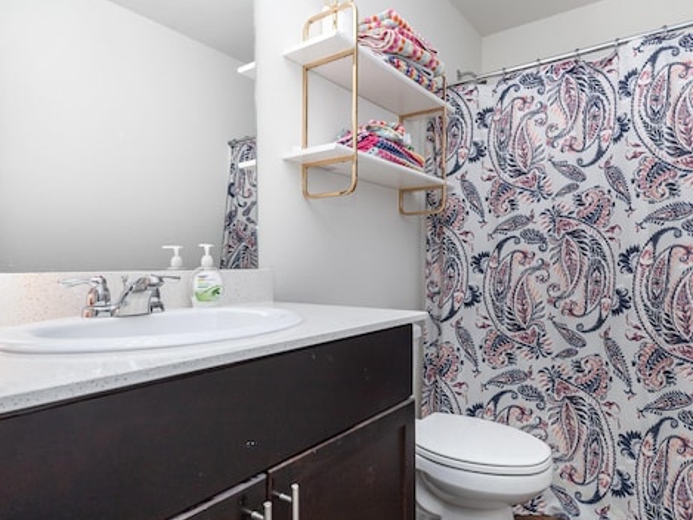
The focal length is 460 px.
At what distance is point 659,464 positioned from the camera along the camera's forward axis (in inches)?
58.8

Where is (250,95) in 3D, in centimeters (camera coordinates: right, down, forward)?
(-28, -48, 138)

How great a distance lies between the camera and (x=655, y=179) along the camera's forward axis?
1.53 m

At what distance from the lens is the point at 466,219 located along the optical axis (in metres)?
1.95

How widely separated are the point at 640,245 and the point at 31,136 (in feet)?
5.83

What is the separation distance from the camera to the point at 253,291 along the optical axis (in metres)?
1.33

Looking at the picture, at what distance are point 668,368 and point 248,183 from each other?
1.52m

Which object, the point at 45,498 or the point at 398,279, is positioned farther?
the point at 398,279

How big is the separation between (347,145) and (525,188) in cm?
83

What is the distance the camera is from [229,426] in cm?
68

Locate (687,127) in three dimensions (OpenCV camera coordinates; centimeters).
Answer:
(116, -45, 148)

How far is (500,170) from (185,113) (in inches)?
48.3

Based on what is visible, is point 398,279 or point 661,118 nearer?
point 661,118

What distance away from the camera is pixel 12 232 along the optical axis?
962mm

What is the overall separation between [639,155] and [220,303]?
4.89 feet

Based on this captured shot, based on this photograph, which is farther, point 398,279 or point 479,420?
point 398,279

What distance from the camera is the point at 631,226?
5.14 feet

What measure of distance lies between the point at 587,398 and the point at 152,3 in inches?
73.6

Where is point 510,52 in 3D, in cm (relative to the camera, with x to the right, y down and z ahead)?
(91, -114, 250)

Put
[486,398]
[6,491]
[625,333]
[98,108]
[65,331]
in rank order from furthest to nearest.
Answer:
[486,398] → [625,333] → [98,108] → [65,331] → [6,491]

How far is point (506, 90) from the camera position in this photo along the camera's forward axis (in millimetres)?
1861

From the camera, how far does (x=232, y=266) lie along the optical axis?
4.38 feet

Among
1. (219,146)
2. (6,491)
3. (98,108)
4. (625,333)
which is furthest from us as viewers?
(625,333)
